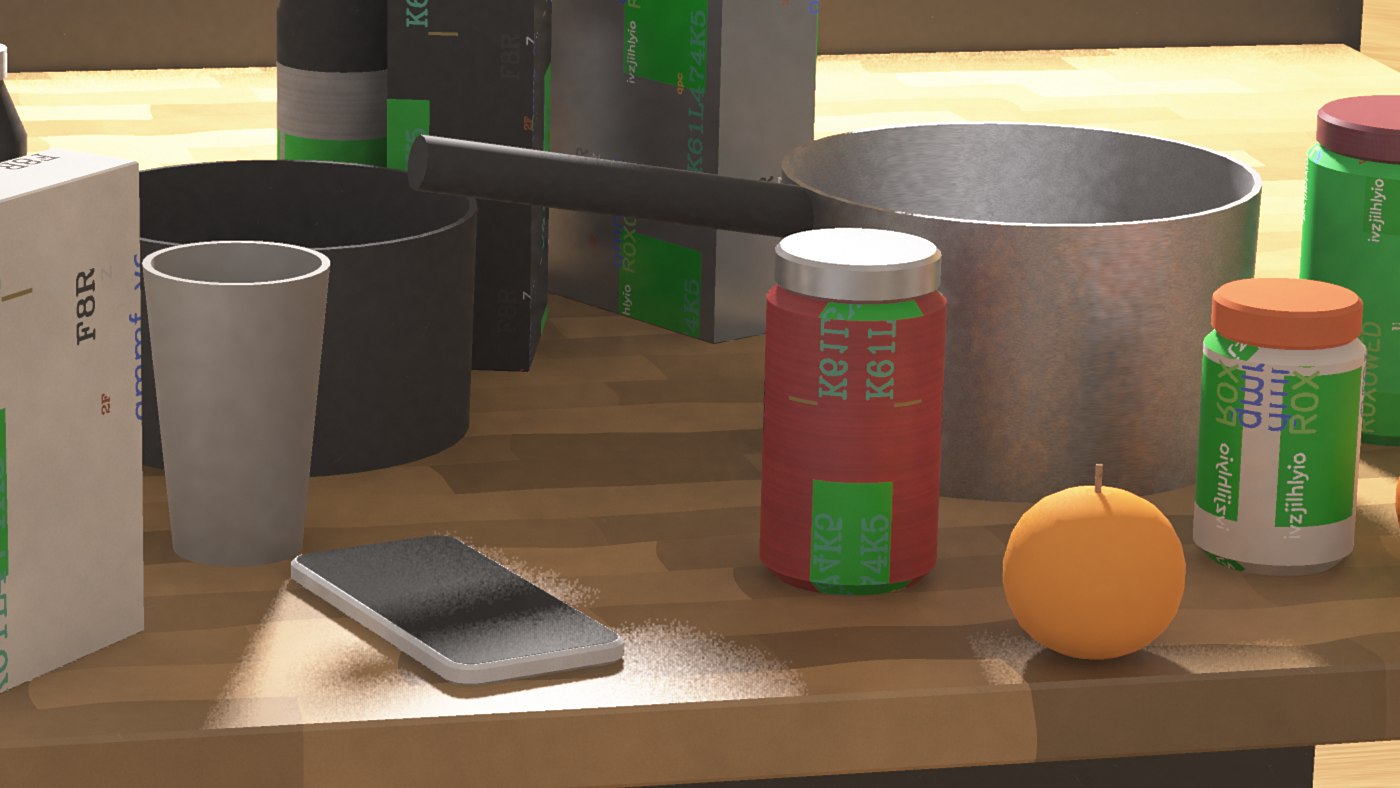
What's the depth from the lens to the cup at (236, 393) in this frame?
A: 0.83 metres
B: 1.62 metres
B
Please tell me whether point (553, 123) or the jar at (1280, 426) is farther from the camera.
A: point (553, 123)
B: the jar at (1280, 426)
A
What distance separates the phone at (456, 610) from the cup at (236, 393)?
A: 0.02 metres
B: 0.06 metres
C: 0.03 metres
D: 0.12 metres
D
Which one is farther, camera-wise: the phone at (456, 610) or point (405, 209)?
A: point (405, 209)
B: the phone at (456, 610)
A
